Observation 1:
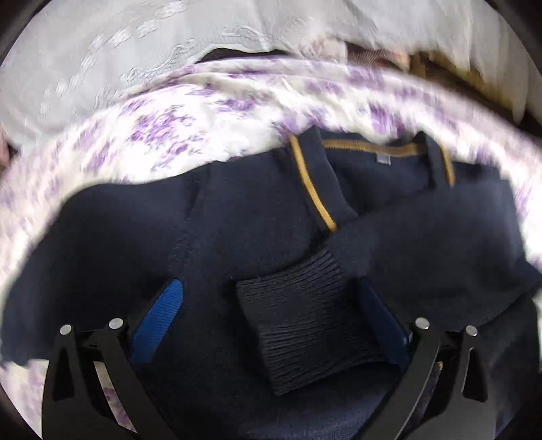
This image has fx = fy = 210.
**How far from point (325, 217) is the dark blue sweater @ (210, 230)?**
68 millimetres

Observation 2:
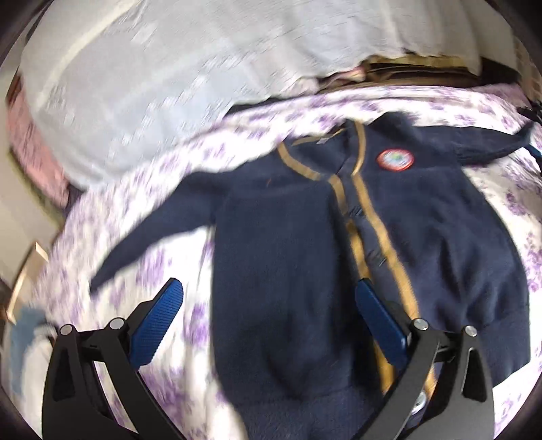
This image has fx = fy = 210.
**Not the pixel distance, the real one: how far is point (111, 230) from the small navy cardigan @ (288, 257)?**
426 millimetres

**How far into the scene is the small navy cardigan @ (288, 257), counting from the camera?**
192 millimetres

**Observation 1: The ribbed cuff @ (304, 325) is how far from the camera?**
88 millimetres

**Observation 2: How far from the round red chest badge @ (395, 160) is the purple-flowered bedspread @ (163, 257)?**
338 millimetres

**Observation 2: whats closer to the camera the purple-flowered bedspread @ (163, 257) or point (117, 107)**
the purple-flowered bedspread @ (163, 257)

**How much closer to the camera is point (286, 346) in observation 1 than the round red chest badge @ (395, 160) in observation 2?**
155 millimetres

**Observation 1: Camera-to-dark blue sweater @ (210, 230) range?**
114 millimetres

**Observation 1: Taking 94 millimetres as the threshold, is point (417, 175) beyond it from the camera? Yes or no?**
yes

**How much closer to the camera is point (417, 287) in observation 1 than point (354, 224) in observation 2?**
94 millimetres

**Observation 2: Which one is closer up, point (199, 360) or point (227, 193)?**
point (199, 360)

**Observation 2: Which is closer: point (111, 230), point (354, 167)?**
point (354, 167)

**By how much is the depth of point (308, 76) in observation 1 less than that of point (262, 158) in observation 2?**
144 millimetres

